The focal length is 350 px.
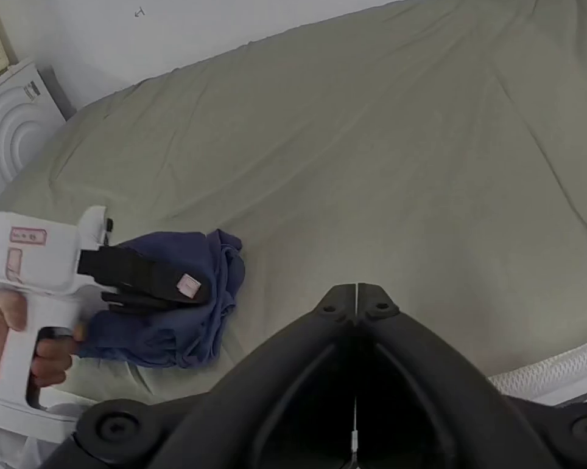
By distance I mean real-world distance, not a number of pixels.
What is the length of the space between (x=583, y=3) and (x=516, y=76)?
0.390 meters

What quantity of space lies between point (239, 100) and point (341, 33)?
37.2cm

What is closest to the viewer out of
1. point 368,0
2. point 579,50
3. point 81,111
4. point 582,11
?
point 579,50

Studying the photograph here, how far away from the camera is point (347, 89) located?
22.34 inches

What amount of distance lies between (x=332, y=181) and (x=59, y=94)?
1.722 m

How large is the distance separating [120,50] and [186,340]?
1.421 meters

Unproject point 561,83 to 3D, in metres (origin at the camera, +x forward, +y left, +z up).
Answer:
(0.364, -0.391, 0.203)

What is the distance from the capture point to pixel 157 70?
1298mm

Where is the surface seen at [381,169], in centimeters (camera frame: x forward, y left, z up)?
(40.3, -10.6, 7.7)

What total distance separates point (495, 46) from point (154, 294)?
2.152ft

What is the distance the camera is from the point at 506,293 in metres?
0.255

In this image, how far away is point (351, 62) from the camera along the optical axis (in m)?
0.647

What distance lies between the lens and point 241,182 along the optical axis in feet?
1.603

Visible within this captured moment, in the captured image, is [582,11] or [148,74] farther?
[148,74]

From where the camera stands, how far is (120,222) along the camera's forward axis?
1.769 feet

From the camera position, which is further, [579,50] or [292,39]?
[292,39]

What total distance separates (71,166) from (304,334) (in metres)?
0.966

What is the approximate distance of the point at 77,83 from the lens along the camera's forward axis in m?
1.382

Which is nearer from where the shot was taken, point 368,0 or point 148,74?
point 368,0

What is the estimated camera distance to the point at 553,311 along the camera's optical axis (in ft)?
0.741

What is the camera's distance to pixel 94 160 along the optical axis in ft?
2.563

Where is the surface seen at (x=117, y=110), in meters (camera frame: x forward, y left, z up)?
(1.034, 0.611, 0.374)

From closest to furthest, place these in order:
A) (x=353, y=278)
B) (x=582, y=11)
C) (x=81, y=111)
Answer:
(x=353, y=278) → (x=582, y=11) → (x=81, y=111)
